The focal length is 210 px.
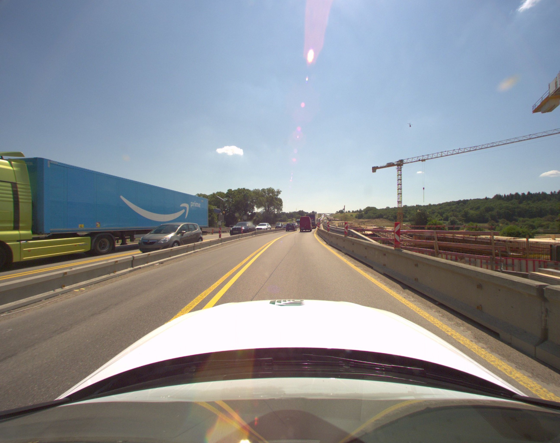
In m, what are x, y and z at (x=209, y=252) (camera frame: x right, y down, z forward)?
(-3.92, 1.69, 11.12)

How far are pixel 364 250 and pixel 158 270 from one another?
7.15 metres

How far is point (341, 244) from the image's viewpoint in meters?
11.1

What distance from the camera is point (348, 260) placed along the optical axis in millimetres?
8232

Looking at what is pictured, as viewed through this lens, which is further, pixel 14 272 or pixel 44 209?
pixel 44 209

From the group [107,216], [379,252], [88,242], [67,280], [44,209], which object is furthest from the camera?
[107,216]

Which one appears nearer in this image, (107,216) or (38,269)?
(38,269)

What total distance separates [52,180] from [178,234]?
5.14 m

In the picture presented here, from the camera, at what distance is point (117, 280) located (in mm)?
5725

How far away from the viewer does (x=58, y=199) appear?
334 inches

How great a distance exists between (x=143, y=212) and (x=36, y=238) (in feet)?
17.7

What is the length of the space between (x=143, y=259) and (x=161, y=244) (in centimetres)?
341

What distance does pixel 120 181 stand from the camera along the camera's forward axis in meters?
11.3

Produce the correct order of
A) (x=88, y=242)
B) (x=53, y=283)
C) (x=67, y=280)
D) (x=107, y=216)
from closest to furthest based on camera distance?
(x=53, y=283)
(x=67, y=280)
(x=88, y=242)
(x=107, y=216)

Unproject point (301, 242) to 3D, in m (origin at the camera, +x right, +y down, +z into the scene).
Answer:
(1.30, 1.66, 15.89)

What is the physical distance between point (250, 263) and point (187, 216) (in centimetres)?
1218

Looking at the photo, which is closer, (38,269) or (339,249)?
(38,269)

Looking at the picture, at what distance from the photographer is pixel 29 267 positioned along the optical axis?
25.1ft

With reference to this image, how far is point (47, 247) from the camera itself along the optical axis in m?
8.06

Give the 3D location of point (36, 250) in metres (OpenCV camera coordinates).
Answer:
(-9.12, 1.11, 7.72)

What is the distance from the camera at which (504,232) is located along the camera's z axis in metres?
61.6

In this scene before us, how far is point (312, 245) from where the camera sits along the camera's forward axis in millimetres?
13863

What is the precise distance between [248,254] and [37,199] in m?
8.22
